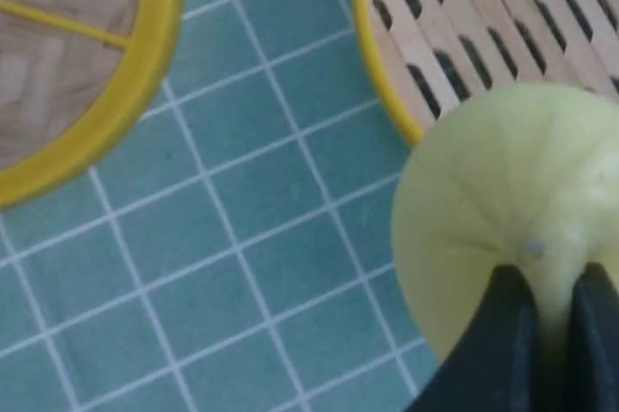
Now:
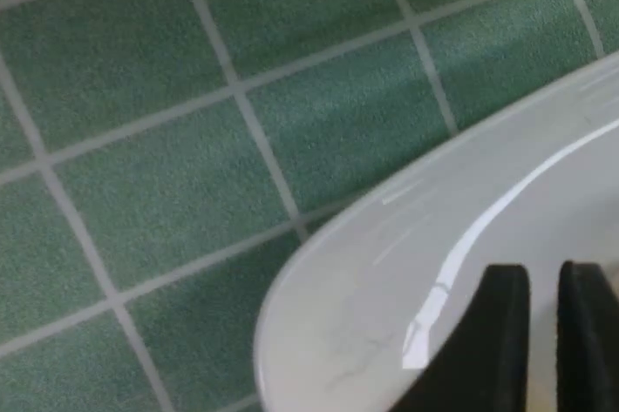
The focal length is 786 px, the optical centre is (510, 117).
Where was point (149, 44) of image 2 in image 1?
hidden
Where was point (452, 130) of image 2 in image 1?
hidden
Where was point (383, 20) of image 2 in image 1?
hidden
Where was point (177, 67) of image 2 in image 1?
hidden
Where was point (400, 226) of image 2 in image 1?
hidden
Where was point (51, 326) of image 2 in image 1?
out of view
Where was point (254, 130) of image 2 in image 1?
hidden
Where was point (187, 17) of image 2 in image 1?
hidden
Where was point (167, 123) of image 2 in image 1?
hidden
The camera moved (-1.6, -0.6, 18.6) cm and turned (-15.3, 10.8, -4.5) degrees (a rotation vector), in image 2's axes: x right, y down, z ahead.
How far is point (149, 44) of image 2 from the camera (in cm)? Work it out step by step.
In image 1: hidden, so can't triangulate
Depth ≈ 19.9 cm
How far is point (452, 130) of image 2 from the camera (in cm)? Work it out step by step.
In image 1: hidden, so can't triangulate
Depth ≈ 21.8 cm
